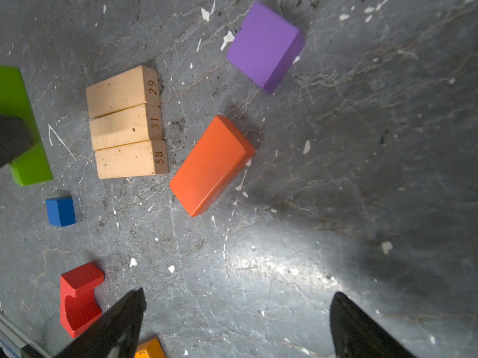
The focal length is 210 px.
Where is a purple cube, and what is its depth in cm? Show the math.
Position in the image: (266, 47)
Opposite edges: (239, 30), (291, 65)
Size in pixels = sqrt((291 - 239)^2 + (65 - 30)^2) = 63 px
Physical size: about 3.2 cm
Depth = focal length * physical size / size in pixels = 210 * 3.2 / 63 = 10.7 cm
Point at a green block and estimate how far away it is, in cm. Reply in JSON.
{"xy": [1, 78], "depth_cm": 10.9}
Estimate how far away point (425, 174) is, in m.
0.093
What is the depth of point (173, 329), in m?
0.187
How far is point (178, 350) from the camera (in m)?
0.186
